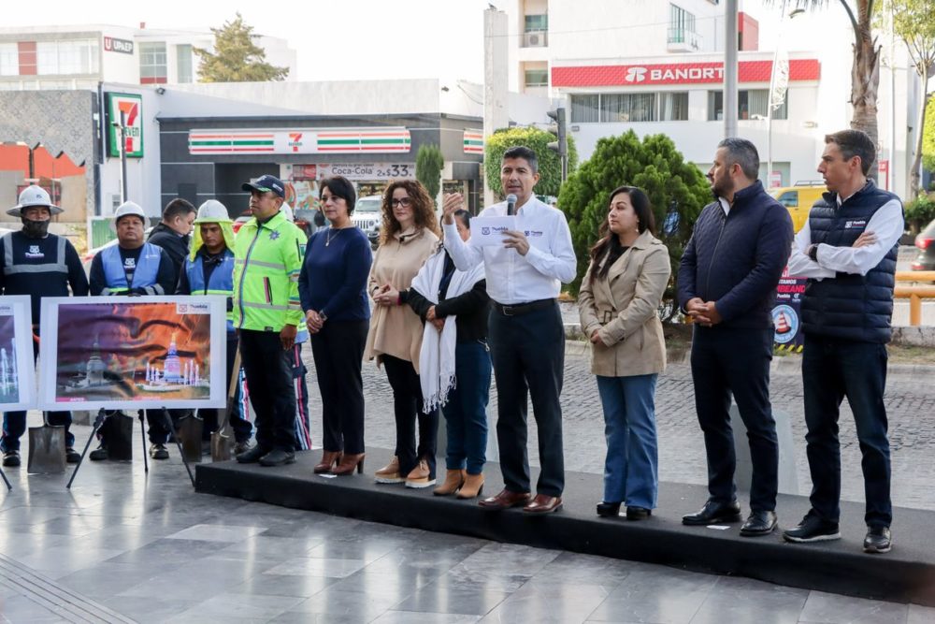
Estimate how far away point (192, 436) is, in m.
9.055
